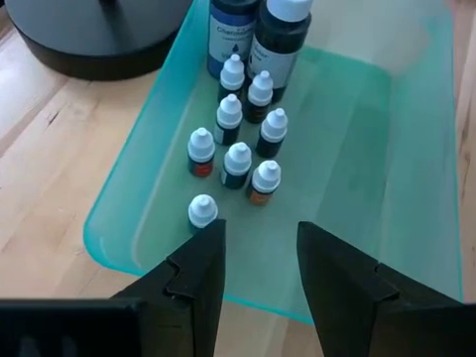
Where's the translucent green tray seen at (385, 178) relative to the claw, left or right? Tell me briefly.
right
How far back from the lens is the translucent green tray seen at (385, 178)? Tell me briefly.
I'd estimate 10.0 inches.
